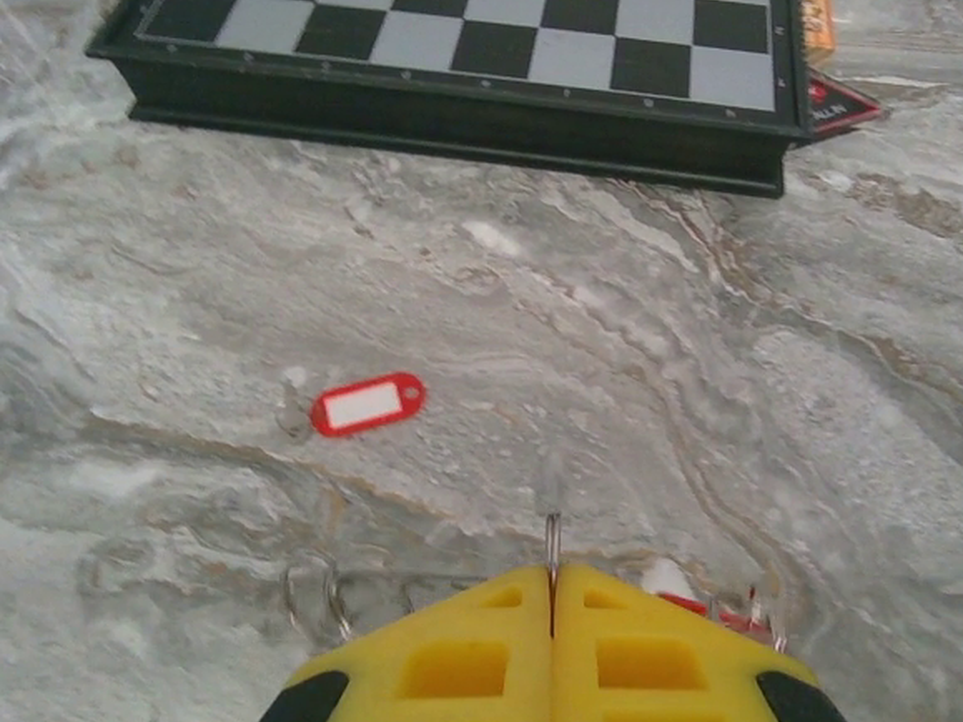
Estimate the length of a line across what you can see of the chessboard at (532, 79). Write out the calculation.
Real size ≈ 34.6 cm
Edge pixels: (127, 79), (805, 79)
Size in pixels = 805 - 127 = 678 px
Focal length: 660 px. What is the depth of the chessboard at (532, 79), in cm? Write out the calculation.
Distance = focal length × real size / size in pixels = 660 × 34.6 / 678 = 33.7 cm
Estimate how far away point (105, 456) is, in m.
0.269
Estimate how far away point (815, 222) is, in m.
0.335
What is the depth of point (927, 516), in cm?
26.7
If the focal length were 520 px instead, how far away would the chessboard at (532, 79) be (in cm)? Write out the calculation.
Distance = focal length × real size / size in pixels = 520 × 34.6 / 678 = 26.5 cm
